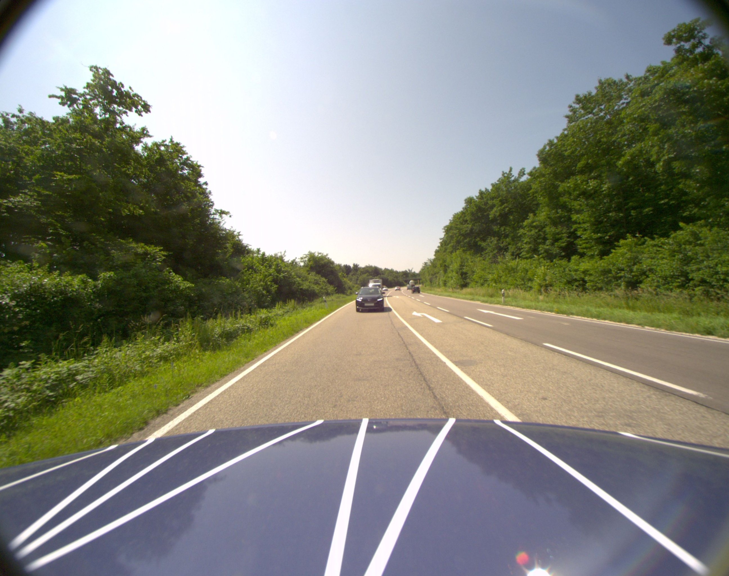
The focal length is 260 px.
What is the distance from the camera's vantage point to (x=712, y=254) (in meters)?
10.0

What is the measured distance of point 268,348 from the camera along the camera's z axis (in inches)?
297

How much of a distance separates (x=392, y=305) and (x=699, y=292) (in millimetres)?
17118

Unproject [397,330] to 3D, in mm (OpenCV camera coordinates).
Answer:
(1269, 1572, 10179)

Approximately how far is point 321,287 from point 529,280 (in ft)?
92.7

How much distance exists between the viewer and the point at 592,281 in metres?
15.9

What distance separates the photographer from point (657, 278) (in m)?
11.9

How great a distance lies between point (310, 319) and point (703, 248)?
1735 centimetres

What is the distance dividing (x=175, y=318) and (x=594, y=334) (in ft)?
50.2

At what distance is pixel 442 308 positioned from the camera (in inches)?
736

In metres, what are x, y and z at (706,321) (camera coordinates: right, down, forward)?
(10.96, 0.98, 8.23)

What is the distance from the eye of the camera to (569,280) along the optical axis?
1790cm

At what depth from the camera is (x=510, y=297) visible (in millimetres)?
21014

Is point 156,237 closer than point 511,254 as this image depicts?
Yes

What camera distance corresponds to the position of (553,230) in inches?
1254

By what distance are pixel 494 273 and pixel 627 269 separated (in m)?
19.5

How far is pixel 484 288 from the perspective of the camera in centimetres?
2956

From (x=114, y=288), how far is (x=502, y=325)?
540 inches

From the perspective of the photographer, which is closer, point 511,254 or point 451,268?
point 511,254

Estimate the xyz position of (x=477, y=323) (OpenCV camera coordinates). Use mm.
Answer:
(4759, 1406, 10881)

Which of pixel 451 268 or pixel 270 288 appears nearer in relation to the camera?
pixel 270 288

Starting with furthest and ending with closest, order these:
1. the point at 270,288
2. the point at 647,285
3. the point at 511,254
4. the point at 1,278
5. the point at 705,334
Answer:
the point at 511,254, the point at 270,288, the point at 647,285, the point at 705,334, the point at 1,278

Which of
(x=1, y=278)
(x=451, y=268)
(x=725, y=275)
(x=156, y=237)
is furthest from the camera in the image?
(x=451, y=268)
